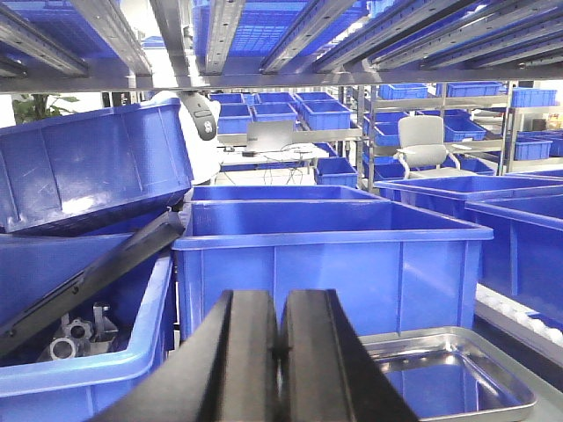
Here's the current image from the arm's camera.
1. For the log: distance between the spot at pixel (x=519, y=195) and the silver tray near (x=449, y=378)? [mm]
530 mm
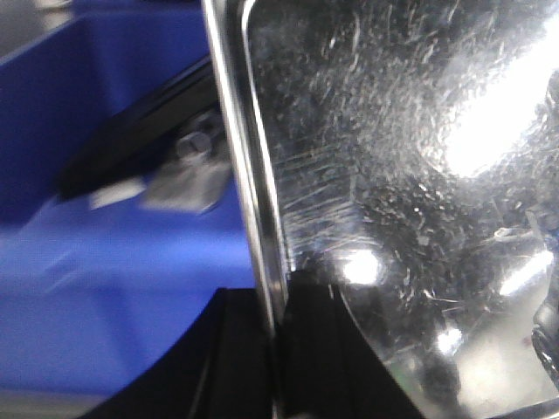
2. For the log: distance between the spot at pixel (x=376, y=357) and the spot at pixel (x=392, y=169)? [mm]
57 mm
